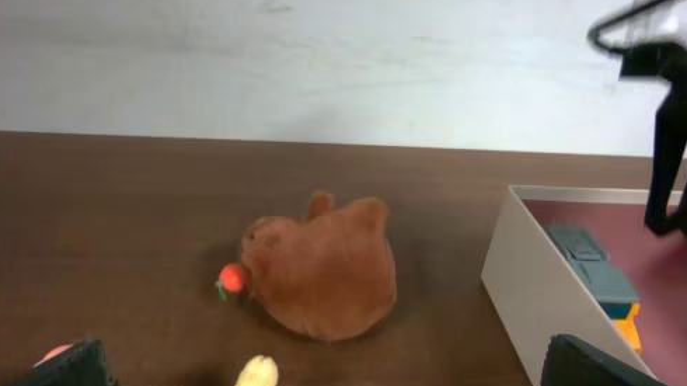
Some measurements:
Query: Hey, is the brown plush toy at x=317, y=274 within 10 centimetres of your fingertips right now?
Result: nope
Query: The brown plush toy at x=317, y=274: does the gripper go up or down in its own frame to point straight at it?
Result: down
